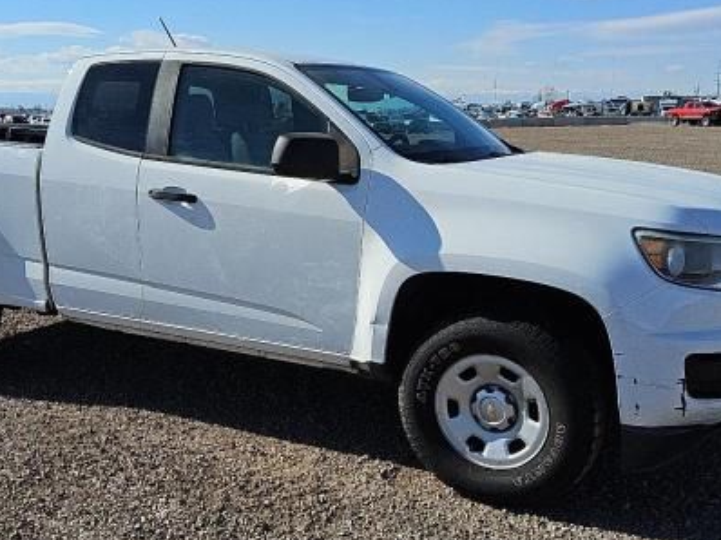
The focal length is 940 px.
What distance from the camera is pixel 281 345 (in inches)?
181

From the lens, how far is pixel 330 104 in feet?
14.8

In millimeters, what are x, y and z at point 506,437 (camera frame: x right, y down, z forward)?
(638, 736, 4177)

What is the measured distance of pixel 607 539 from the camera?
3.92 metres

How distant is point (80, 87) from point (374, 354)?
2307 mm

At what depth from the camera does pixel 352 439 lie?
196 inches

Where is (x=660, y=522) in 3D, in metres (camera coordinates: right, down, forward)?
(1.27, 1.07, 4.07)

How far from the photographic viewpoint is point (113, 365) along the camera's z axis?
6194 millimetres

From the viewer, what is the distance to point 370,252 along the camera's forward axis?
428 centimetres

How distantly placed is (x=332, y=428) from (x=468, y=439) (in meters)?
1.08

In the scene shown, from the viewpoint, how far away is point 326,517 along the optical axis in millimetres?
4037

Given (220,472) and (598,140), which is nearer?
(220,472)

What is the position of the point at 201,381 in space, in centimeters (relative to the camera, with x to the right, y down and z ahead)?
(-99, 70, 585)

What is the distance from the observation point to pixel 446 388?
4.24 meters

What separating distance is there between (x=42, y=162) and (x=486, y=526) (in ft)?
9.94

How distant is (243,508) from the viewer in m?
4.09

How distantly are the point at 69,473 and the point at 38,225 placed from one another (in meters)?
1.46

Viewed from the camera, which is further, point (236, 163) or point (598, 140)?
point (598, 140)

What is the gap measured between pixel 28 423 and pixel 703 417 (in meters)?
3.44

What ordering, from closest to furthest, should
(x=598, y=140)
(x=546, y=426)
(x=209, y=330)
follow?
(x=546, y=426), (x=209, y=330), (x=598, y=140)

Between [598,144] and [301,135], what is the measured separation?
34.5m

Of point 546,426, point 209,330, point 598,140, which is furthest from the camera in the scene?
point 598,140

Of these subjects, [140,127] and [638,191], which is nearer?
[638,191]
